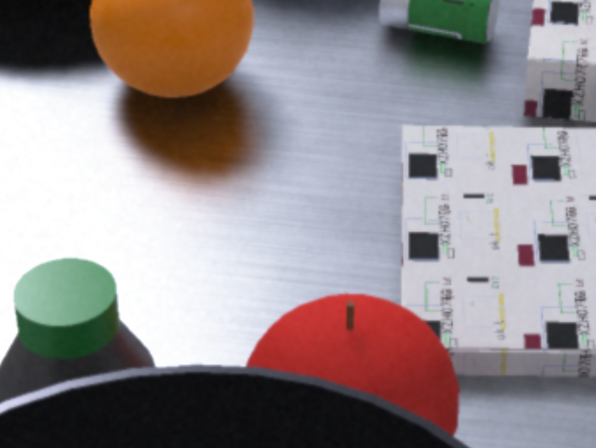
**Question:** Which has the larger distance to the camera, the spot at column 76, row 268 or the spot at column 359, row 45?
**Answer:** Probably the spot at column 359, row 45.

**Question:** Estimate the real-world distance between the spot at column 487, row 45 and the spot at column 75, row 92.
**Answer:** About 18.5 centimeters apart.

**Question:** I'd like the distance from the camera to the spot at column 487, row 45.
**Answer:** I'd estimate 85.2 centimeters.

**Question:** camera to the spot at column 340, row 45 distance pls
**Answer:** It's 85.3 centimeters away.

**Question:** Determine the distance from the spot at column 76, row 268 to the spot at column 340, row 45.
**Answer:** Approximately 31.5 centimeters.

**Question:** How far away does the spot at column 87, row 238 sit from the point where this was shot?
**Answer:** It's about 75.2 centimeters away.

